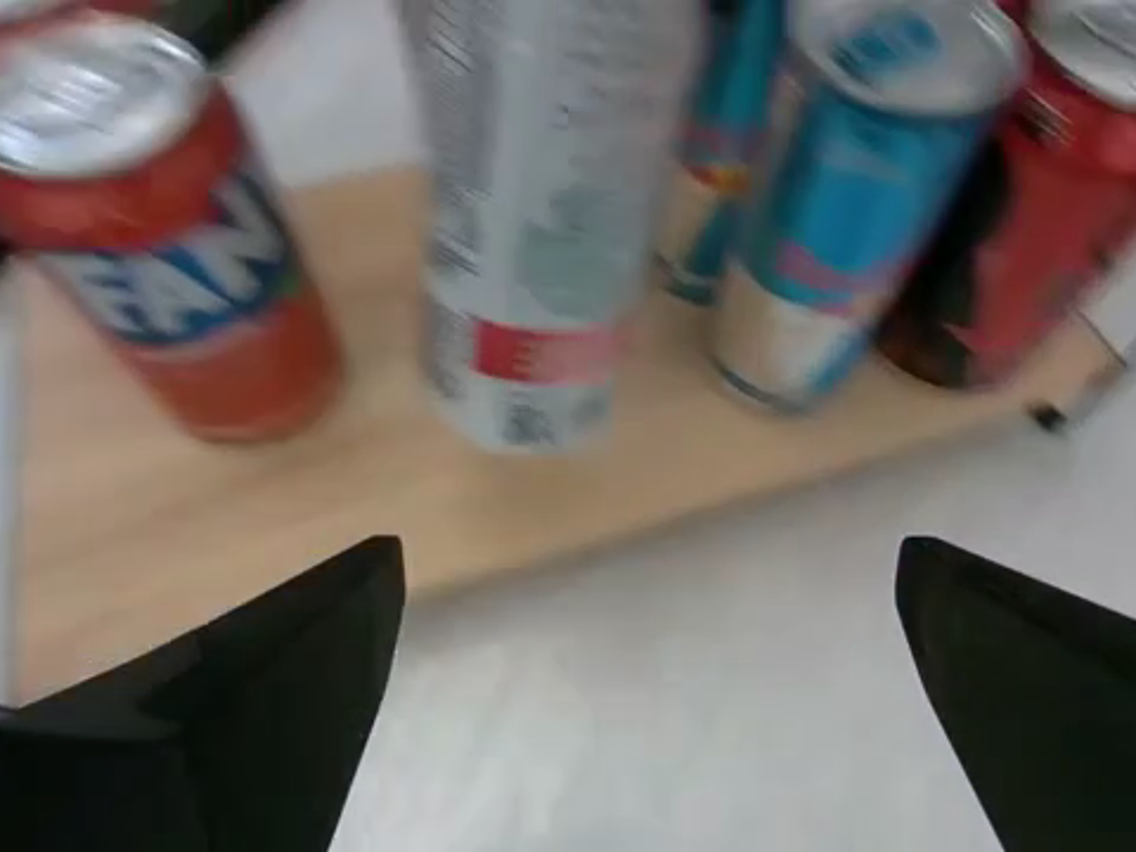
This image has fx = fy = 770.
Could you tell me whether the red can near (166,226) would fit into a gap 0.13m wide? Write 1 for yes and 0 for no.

1

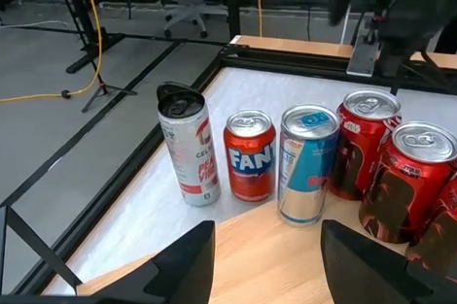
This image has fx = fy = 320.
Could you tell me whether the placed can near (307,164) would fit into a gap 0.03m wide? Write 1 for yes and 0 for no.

0

